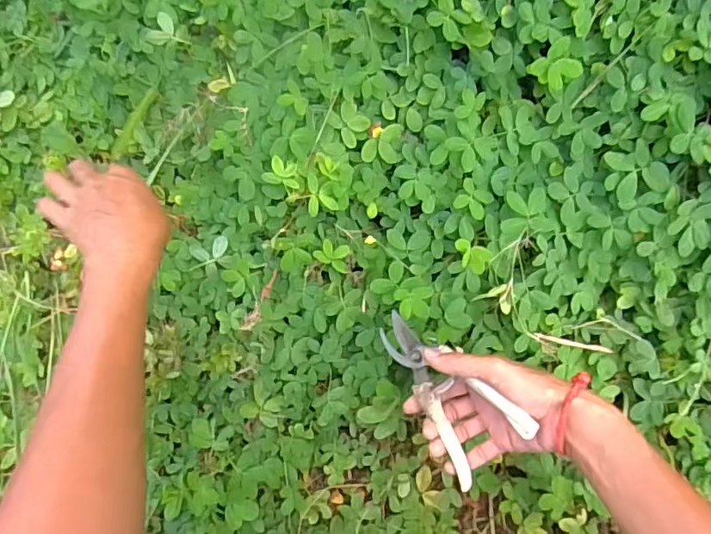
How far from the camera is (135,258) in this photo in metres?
0.360

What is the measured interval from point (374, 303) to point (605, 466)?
27.2 cm

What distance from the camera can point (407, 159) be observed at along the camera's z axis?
1.841 ft

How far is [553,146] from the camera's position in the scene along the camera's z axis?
0.536 metres

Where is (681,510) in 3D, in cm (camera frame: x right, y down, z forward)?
(20.7, 15.4, 33.9)

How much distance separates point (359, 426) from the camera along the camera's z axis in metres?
0.585

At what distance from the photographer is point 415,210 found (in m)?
0.568

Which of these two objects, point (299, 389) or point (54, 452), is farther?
point (299, 389)

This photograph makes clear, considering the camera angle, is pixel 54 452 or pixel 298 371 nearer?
pixel 54 452

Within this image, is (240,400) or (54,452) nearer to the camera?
(54,452)

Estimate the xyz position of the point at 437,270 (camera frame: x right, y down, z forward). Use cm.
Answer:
(8.6, 0.3, 56.3)

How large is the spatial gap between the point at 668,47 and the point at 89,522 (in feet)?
1.895

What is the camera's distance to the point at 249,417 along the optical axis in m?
0.573

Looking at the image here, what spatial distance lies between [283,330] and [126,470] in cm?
28.8

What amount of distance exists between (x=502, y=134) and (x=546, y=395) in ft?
0.861

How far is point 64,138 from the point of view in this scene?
64.2cm

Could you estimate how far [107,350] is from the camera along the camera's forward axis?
12.67 inches

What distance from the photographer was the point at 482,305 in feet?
1.852

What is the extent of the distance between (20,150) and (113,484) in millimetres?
518

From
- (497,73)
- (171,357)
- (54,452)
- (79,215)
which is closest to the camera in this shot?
(54,452)

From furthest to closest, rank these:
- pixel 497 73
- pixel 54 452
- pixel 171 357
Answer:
pixel 171 357, pixel 497 73, pixel 54 452

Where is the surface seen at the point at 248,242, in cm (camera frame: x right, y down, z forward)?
(-12.0, -2.7, 59.9)

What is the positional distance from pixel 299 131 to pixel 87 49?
28.1 centimetres
